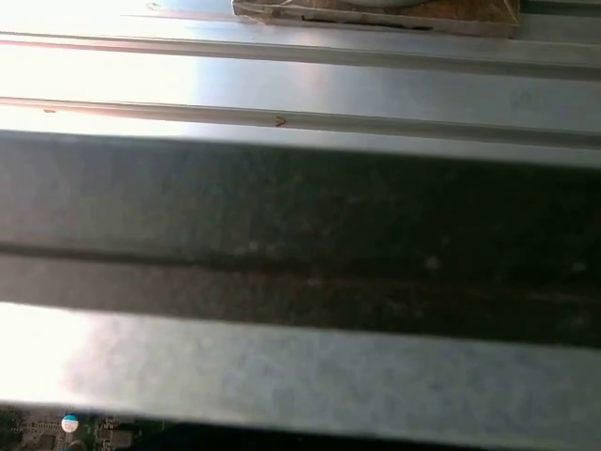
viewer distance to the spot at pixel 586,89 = 0.205 meters
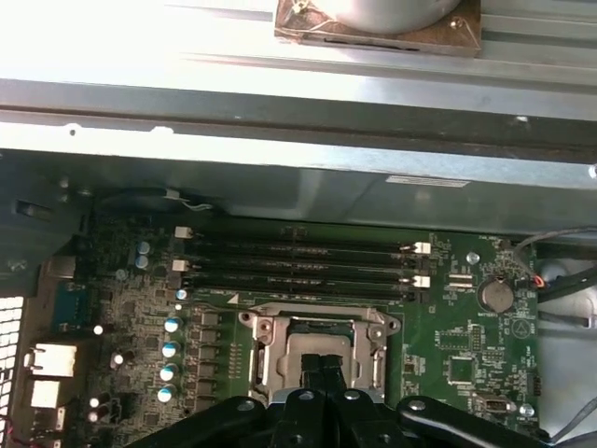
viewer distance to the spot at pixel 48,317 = 0.215 meters
